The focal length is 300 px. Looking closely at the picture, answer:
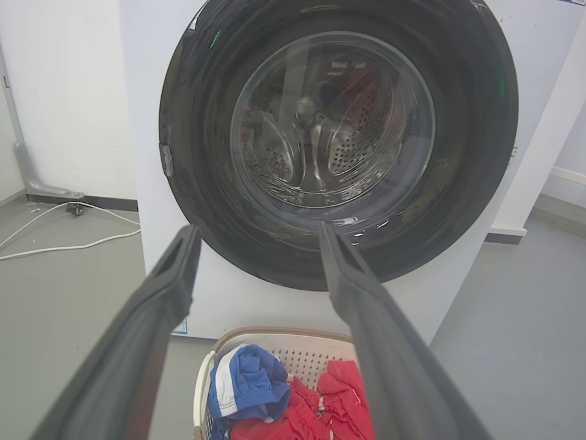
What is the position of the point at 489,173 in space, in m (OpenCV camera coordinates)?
(0.282, -0.067, 0.440)

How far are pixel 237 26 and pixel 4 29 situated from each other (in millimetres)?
1023

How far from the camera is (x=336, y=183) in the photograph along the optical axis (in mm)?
534

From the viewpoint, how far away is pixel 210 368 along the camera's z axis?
479 mm

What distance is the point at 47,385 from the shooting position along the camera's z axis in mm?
548

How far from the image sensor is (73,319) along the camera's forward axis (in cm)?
69.2

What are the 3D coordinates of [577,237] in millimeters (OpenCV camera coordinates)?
(1315, 81, 1410)

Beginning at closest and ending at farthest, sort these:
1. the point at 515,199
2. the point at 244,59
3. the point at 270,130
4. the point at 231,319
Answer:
the point at 244,59, the point at 270,130, the point at 231,319, the point at 515,199

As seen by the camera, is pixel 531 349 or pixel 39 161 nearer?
pixel 531 349

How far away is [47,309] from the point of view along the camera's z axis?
0.702 meters

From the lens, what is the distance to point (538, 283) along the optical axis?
41.79 inches

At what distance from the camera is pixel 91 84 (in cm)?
91.5

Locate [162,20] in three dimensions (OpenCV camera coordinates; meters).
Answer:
(-0.169, -0.258, 0.363)

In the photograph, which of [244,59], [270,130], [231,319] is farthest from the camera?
[231,319]

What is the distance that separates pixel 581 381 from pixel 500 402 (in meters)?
0.258

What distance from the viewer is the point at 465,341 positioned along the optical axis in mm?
797

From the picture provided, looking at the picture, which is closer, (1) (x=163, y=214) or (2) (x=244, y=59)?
(2) (x=244, y=59)

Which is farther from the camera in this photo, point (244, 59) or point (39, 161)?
point (39, 161)

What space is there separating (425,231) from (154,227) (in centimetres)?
45.6

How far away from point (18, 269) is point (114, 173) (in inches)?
17.35

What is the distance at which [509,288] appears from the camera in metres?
1.022

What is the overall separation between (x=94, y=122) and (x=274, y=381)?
101.2 centimetres

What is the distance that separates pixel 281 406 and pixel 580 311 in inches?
40.56
